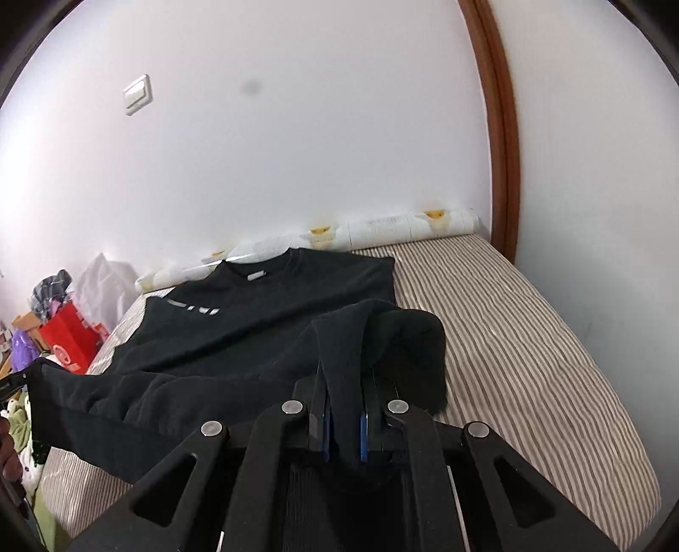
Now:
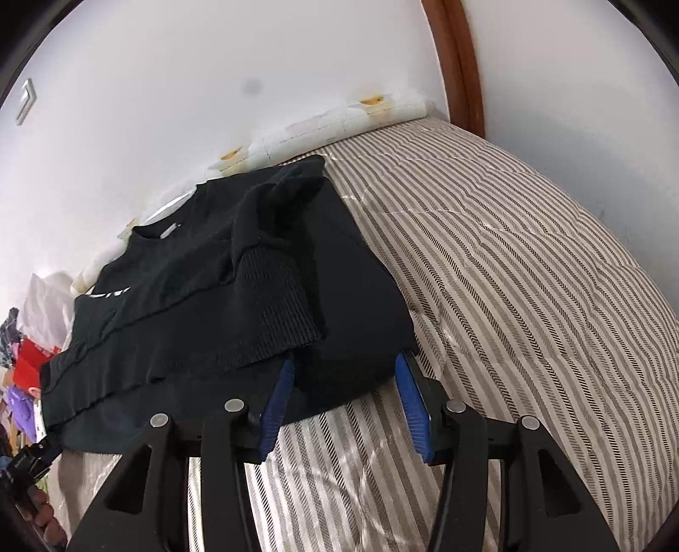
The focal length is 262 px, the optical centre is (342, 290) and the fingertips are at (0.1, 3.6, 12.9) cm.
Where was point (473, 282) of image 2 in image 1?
[476, 368]
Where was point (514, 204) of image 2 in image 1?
[515, 320]
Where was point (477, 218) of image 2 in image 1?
[488, 327]
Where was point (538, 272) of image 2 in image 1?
[517, 366]
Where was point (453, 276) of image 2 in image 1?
[467, 364]
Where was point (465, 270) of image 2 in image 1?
[475, 362]
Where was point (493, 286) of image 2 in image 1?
[487, 372]
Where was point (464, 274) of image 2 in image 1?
[474, 364]
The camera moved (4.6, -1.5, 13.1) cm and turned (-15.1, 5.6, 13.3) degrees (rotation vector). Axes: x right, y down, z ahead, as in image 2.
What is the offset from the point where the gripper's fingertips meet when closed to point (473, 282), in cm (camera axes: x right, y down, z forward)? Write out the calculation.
Same point in image 1: (476, 368)
Lens distortion: too large to triangulate
Estimated depth ≈ 17.4 cm
Right of the camera ≈ 9.5 cm
Down from the camera ≈ -0.5 cm
From the fingertips = (right, down, depth) - fingertips = (9.5, -0.5, 17.4) - (0.1, 3.6, 12.9) = (9.4, -4.1, 4.5) cm
Between the fingers? no
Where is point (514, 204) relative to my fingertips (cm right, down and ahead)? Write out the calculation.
Same point in image 1: (515, 320)
Lens distortion: too large to triangulate
Estimated depth ≈ 20.9 cm
Right of the camera ≈ 17.0 cm
Down from the camera ≈ -8.5 cm
From the fingertips = (right, down, depth) - fingertips = (17.0, -8.5, 20.9) - (0.1, 3.6, 12.9) = (16.9, -12.1, 8.0) cm
Between the fingers? no
